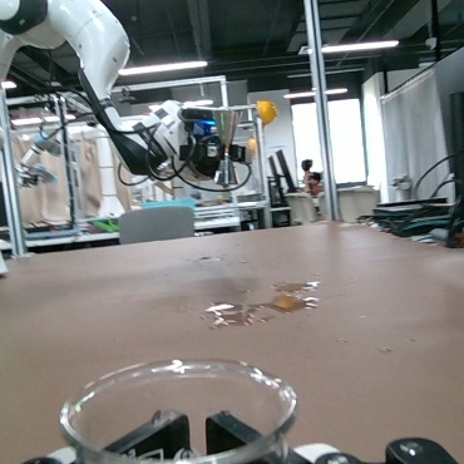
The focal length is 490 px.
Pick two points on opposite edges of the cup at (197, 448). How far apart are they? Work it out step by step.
Actual size ≈ 4.7 cm
Endpoints: (74, 448), (287, 448)
Size in the image = 287 − 74 = 213 px
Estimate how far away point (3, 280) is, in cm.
111.9
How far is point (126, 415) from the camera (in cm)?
13.7
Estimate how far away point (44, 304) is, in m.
0.765
